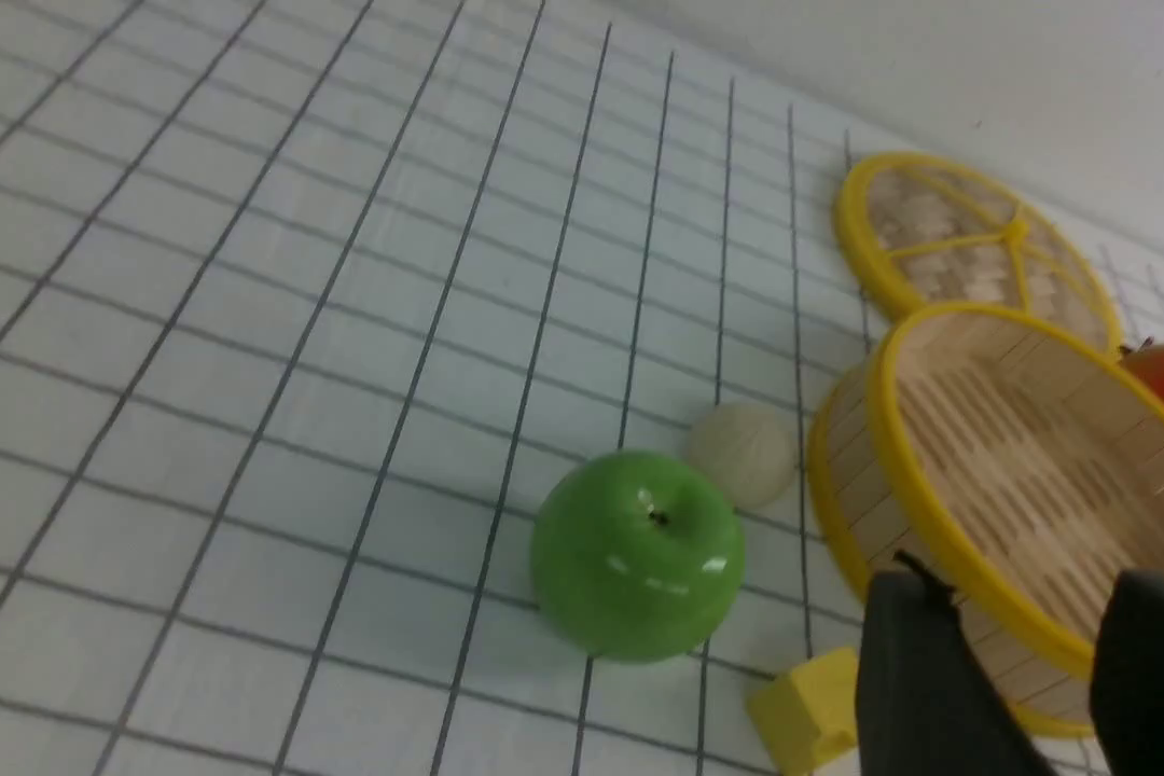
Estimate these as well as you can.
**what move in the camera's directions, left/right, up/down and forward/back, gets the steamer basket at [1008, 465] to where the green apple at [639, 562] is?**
left 191 mm, down 22 mm, back 176 mm

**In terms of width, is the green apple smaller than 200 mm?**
yep

